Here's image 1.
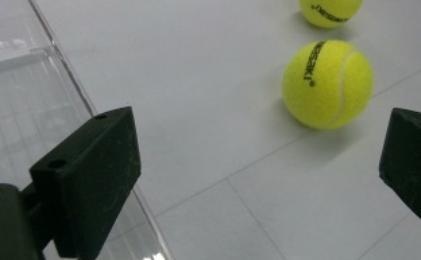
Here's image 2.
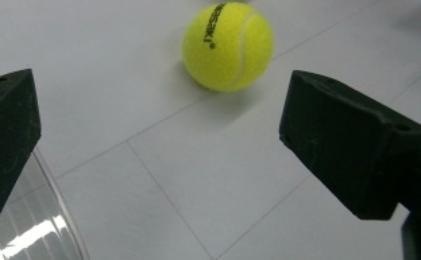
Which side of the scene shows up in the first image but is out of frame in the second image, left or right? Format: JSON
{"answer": "left"}
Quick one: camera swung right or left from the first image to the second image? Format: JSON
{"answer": "right"}
